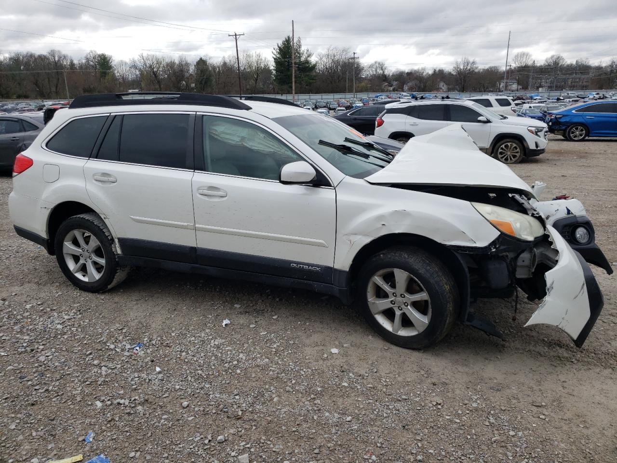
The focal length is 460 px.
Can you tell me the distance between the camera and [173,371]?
10.8 ft

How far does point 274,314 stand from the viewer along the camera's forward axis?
4074mm

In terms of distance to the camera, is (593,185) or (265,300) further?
(593,185)

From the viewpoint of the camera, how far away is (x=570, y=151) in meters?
15.8

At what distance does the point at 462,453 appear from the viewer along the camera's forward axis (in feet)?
8.23

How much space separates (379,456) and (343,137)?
9.46ft

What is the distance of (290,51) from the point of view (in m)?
73.2

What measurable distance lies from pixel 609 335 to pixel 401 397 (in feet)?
6.22

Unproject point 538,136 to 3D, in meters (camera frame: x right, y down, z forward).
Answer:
(6.21, -2.57, 12.50)

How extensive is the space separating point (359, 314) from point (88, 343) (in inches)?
87.9

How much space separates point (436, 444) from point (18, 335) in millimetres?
3324

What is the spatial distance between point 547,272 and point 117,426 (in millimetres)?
2808

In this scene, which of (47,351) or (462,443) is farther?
(47,351)

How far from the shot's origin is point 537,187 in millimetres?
4188

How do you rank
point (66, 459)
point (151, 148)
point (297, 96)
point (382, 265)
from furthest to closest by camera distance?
point (297, 96), point (151, 148), point (382, 265), point (66, 459)

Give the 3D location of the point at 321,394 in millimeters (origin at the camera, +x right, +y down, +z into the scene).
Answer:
(86, 1063, 3012)

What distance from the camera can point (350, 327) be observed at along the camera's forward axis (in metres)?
3.83

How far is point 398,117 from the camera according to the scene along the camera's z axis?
12875 mm

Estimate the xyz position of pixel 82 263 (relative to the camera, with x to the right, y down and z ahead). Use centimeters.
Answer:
(-218, 31, 446)

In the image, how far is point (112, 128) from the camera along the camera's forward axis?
4.25 meters

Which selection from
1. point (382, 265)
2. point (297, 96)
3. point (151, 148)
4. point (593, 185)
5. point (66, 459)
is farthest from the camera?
point (297, 96)

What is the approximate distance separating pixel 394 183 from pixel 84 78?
85695mm

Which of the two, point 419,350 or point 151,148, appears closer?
point 419,350
